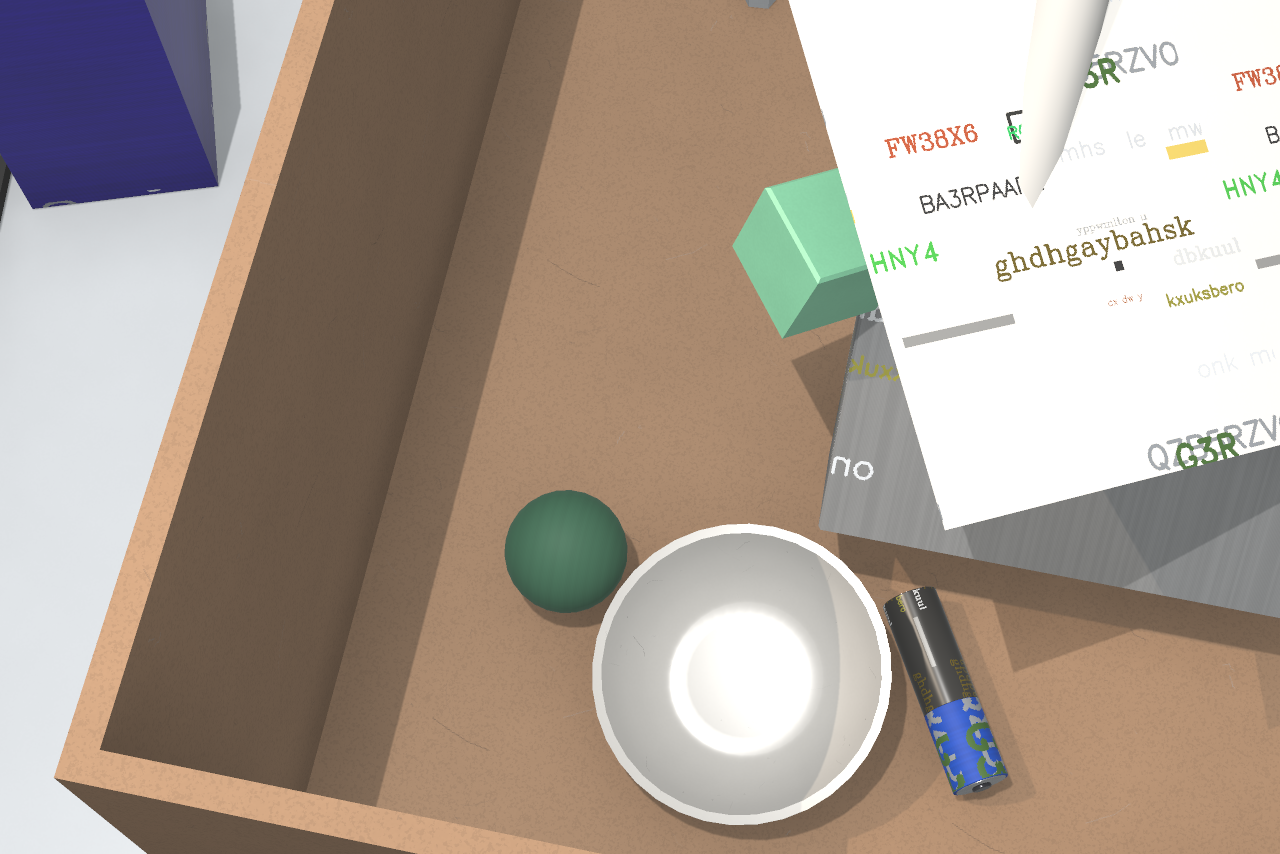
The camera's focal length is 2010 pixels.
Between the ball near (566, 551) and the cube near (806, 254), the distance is 13.2cm.
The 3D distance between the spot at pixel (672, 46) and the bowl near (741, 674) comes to 24.4cm.
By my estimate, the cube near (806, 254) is 56.2cm from the camera.
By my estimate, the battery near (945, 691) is 63.6cm from the camera.
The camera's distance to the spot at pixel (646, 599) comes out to 64.9cm.
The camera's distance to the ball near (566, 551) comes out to 63.2cm.
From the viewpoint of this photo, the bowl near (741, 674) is 64.8cm away.
